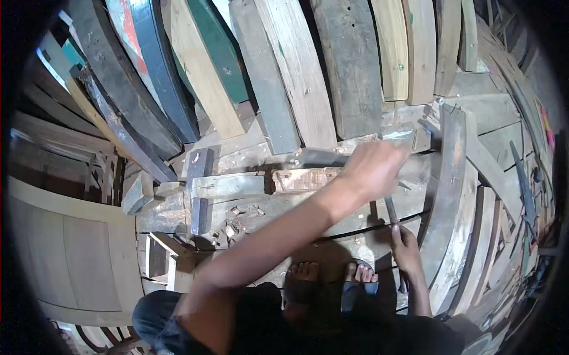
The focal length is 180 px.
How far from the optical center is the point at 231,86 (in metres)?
0.64

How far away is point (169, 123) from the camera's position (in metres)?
0.61

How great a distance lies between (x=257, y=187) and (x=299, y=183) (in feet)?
0.40

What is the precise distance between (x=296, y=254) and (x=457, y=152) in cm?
62.0

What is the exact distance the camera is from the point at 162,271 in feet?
2.02

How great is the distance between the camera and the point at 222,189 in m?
0.55

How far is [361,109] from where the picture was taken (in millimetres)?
458

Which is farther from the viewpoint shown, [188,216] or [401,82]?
[188,216]

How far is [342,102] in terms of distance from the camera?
445mm

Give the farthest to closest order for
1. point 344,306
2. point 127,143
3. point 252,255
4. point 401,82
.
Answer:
point 127,143 → point 401,82 → point 344,306 → point 252,255

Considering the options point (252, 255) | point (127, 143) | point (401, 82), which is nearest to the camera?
point (252, 255)

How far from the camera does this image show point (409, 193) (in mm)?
484

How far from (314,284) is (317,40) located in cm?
68.9

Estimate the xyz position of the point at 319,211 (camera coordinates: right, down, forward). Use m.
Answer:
(0.041, 0.047, 0.239)

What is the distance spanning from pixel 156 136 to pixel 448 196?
3.510 ft

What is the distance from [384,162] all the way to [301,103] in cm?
29.0

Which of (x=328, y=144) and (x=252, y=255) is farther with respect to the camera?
(x=328, y=144)

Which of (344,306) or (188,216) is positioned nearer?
(344,306)

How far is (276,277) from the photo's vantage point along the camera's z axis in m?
0.55

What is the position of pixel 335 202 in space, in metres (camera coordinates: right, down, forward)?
(0.064, 0.036, 0.240)

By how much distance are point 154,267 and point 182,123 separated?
64.5cm

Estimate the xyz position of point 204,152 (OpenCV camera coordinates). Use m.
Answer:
(-0.328, -0.090, 0.653)

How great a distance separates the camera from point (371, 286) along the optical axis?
0.43 m
